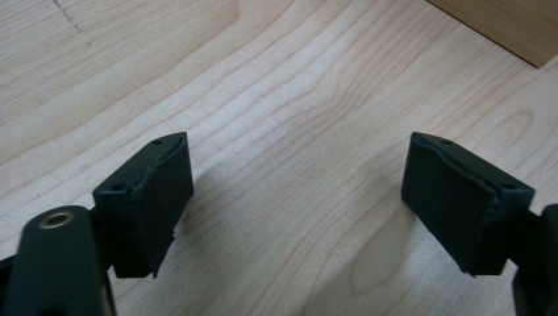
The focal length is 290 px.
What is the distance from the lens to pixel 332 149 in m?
0.11

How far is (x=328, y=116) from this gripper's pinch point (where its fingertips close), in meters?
0.02

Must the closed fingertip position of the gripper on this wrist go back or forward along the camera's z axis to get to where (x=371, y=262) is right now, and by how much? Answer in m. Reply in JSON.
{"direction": "back", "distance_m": 0.019}

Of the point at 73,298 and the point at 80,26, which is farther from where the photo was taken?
the point at 80,26

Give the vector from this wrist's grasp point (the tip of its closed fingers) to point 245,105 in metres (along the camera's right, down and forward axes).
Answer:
(-0.024, -0.023, 0.004)

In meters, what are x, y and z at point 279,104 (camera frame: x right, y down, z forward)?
(0.000, -0.022, 0.116)

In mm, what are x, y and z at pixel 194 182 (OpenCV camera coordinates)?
(-31, 9, 102)

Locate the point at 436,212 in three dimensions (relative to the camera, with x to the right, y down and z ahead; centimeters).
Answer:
(4.4, 1.5, 7.9)

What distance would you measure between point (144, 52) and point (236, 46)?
0.04 m

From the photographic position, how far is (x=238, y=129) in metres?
0.11

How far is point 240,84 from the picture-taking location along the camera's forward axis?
0.394ft

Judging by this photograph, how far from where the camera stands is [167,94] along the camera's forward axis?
11.8cm

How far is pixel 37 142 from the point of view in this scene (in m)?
0.11

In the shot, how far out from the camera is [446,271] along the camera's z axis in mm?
92

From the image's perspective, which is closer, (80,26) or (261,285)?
(261,285)

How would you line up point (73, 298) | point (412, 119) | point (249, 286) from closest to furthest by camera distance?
point (73, 298)
point (249, 286)
point (412, 119)

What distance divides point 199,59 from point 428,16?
112mm

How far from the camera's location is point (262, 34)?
0.432ft

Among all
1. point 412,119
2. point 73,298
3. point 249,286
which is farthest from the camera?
point 412,119

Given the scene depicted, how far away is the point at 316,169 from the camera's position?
0.11 meters

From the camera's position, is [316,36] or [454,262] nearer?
[454,262]

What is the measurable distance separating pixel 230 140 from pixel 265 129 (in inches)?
0.54

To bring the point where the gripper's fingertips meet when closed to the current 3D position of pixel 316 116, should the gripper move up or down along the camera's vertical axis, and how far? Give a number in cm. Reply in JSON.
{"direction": "up", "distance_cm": 1.9}

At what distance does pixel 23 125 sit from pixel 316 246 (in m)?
0.12

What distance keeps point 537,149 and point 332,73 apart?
0.09 meters

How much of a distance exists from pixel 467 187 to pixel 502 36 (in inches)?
4.03

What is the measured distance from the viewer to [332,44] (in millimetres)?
130
